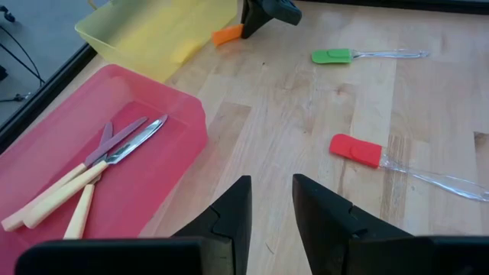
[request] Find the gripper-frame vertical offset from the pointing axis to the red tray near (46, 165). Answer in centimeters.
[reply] Down: 9.2 cm.
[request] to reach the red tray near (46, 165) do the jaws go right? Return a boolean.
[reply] False
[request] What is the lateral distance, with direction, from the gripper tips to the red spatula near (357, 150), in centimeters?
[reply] Right: 12.6 cm.
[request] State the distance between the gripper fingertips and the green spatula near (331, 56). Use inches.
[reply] 13.7 in.
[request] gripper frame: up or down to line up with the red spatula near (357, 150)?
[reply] Down.
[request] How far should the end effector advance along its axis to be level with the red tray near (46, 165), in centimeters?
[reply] 20.6 cm.
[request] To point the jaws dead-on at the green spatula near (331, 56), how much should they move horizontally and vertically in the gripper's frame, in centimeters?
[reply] Right: 12.5 cm and up: 4.7 cm.
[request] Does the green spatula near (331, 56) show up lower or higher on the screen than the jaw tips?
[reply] Higher.
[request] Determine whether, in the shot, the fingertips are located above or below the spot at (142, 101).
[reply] Below.
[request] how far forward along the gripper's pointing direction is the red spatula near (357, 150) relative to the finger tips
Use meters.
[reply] 0.187 m.
